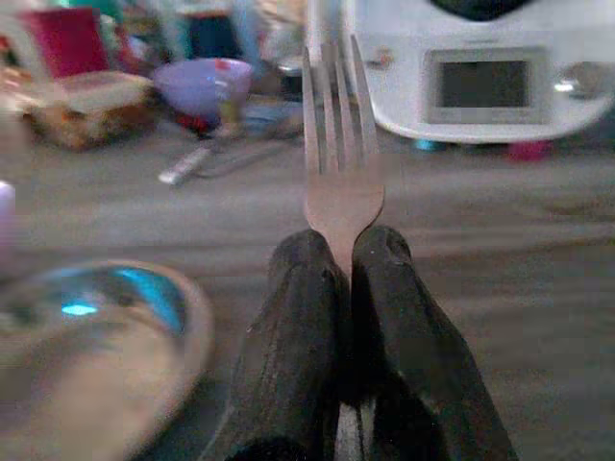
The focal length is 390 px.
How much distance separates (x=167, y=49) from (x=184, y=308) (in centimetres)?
56.7

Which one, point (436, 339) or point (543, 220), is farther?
point (543, 220)

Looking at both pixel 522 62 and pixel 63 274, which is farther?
pixel 522 62

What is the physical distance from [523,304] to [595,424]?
6.5 cm

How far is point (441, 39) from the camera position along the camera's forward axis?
39.2 centimetres

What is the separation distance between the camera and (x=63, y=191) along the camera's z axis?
14.41 inches

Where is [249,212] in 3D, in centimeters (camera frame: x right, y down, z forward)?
(-4.5, -1.0, 30.8)

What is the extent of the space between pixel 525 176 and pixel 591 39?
16.1 cm

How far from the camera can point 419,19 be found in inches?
15.75

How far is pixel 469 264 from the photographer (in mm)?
236

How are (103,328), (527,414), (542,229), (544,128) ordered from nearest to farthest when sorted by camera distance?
1. (527,414)
2. (103,328)
3. (542,229)
4. (544,128)

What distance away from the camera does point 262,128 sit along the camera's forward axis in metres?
0.466

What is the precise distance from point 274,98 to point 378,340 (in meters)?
0.512

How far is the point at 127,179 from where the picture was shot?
14.92 inches

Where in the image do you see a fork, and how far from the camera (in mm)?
[336,163], 116 mm

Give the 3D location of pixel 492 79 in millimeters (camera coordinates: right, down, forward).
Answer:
(183, -144, 377)

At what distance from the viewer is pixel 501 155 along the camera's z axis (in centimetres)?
36.6

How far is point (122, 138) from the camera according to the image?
1.545 feet
